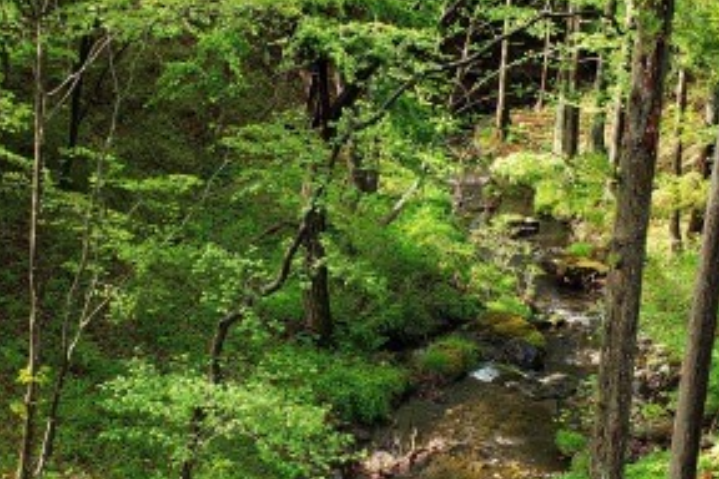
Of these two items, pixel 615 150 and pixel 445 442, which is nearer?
pixel 445 442

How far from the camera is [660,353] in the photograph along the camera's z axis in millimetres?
20693

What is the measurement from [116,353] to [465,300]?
30.9ft

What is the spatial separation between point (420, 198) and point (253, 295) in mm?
13024

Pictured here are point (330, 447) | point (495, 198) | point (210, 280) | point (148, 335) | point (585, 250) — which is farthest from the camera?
point (495, 198)

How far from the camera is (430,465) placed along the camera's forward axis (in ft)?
55.0

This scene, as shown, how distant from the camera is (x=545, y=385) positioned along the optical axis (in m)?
19.9

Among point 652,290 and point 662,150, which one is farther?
point 662,150

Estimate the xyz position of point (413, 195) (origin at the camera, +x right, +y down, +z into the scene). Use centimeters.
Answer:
(129, -102, 2379)

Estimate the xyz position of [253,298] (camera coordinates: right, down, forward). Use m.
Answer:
(-1.47, 0.82, 13.26)

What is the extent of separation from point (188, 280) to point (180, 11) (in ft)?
30.5

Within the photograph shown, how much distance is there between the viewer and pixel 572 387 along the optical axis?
19.7 metres

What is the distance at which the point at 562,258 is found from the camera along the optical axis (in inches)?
1100

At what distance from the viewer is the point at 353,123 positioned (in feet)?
49.5

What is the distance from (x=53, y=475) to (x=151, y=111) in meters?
15.1

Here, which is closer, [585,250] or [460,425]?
[460,425]

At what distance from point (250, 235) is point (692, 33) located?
44.6 feet

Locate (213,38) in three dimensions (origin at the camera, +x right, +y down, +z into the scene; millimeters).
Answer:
(-2058, -2781, 13783)

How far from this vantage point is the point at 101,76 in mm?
24386

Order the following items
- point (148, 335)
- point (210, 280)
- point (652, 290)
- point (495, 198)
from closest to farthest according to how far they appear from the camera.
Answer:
1. point (652, 290)
2. point (148, 335)
3. point (210, 280)
4. point (495, 198)

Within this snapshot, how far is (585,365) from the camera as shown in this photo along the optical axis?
21.0 m

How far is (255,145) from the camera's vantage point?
15.0 m

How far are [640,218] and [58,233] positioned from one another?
572 inches
